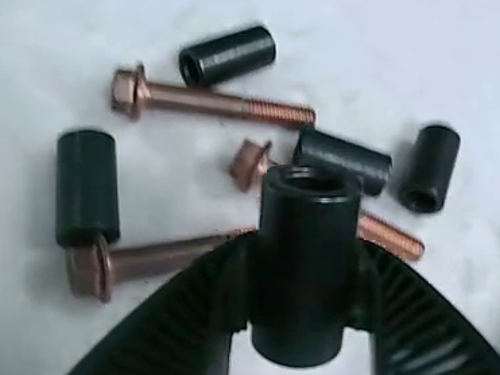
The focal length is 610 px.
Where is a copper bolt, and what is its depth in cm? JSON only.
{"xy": [97, 266], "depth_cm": 16.8}
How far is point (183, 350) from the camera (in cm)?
9.6
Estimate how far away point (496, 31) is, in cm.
29.9
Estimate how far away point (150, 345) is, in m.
0.097
